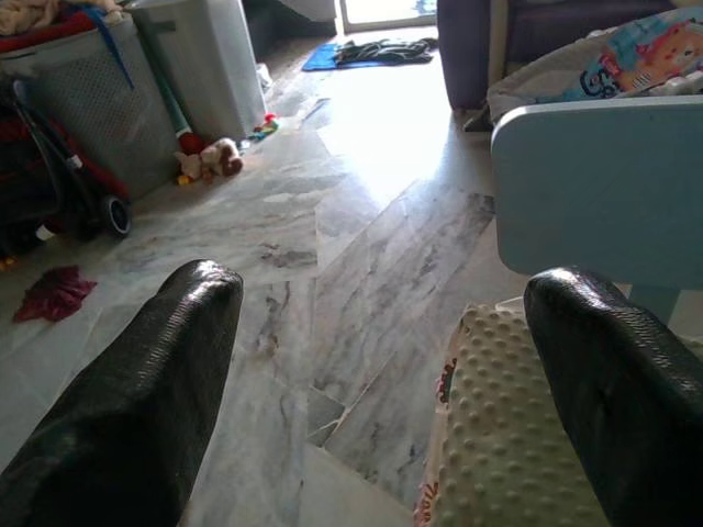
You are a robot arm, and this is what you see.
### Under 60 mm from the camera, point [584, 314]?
no

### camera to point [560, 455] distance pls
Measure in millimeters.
417 mm

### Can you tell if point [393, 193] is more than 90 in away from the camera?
no

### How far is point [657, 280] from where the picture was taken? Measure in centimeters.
48.5 cm

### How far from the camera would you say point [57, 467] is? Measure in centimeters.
8.5 cm

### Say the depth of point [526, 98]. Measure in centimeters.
140.1 cm

